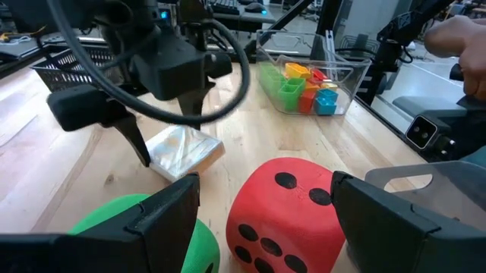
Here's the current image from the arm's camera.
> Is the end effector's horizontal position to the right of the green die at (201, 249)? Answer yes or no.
yes
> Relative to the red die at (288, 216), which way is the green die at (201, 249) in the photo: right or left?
left
